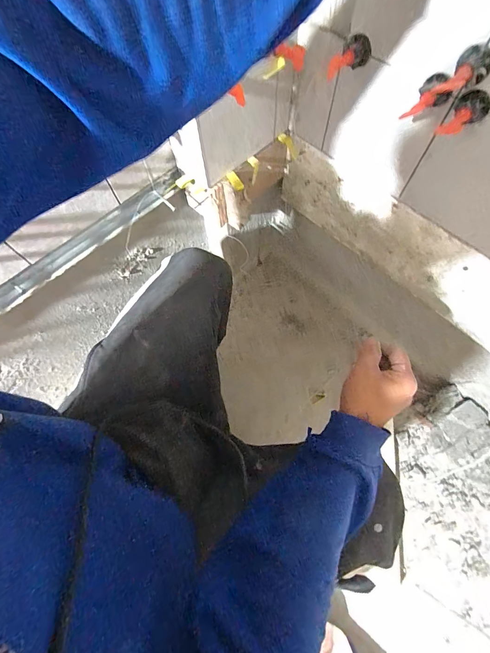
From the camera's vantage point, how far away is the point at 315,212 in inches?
24.64

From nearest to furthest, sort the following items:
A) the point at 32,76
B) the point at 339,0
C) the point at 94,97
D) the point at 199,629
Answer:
1. the point at 32,76
2. the point at 94,97
3. the point at 199,629
4. the point at 339,0

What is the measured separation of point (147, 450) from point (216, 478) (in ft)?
0.33

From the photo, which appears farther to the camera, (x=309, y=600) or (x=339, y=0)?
(x=339, y=0)

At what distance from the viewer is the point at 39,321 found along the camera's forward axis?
1.832 feet

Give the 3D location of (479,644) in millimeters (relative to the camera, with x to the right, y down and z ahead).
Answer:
(419, 568, 578)

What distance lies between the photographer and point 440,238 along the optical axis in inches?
17.93

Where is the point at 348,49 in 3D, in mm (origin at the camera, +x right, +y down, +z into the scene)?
(124, -333, 356)

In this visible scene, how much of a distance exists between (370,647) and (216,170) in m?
0.85

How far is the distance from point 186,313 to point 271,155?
1.064ft

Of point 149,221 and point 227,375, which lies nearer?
point 149,221

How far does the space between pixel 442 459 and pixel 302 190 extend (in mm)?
646

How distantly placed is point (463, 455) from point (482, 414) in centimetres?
10.0

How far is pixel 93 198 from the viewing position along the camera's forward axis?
17.27 inches

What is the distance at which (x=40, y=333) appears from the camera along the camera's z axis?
575 millimetres

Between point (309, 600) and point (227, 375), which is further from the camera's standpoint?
point (227, 375)

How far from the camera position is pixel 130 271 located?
24.86 inches

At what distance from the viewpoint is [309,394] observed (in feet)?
2.51

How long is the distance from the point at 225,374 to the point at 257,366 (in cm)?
8.6

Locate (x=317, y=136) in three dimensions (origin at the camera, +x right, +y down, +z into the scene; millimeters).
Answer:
(120, -317, 500)

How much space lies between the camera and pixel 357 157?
0.47 meters

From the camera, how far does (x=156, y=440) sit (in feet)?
1.47

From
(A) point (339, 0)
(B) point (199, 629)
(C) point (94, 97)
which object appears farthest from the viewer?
(A) point (339, 0)
